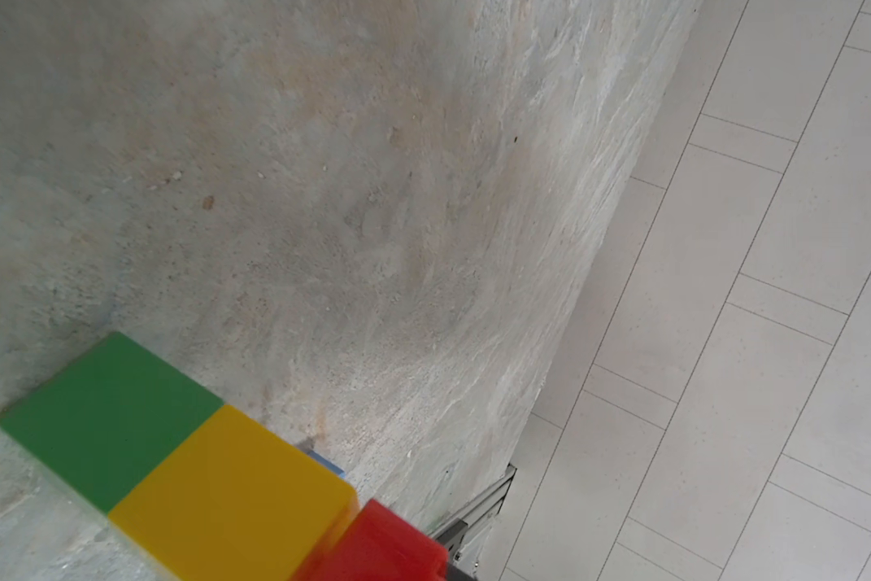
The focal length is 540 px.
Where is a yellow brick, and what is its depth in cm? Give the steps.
Pixel: (237, 512)
Edges: (161, 462), (308, 569)
Size in pixels = sqrt((308 - 161)^2 + (569 - 462)^2) = 182 px
Real size ≈ 3.7 cm
Depth = focal length * real size / size in pixels = 540 * 3.7 / 182 = 11.0 cm
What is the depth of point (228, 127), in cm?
13.6
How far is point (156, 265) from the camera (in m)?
0.134
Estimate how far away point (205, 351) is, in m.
0.161
